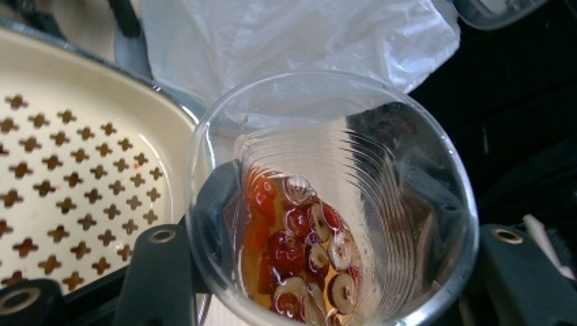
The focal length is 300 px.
Input: Out of the spot at [540, 129] and the spot at [37, 90], which one is the farther away?
Output: spot at [540, 129]
Input: By what amount is the spot at [131, 50] deeper than the spot at [87, 213]? Answer in centimeters.
Output: 15.0
Input: Can you tell how far the spot at [138, 232] is from the camera? Answer in centimeters.
Output: 15.0
Input: From this vantage point, how far off is the spot at [55, 94]? Answer in centimeters.
Output: 14.2
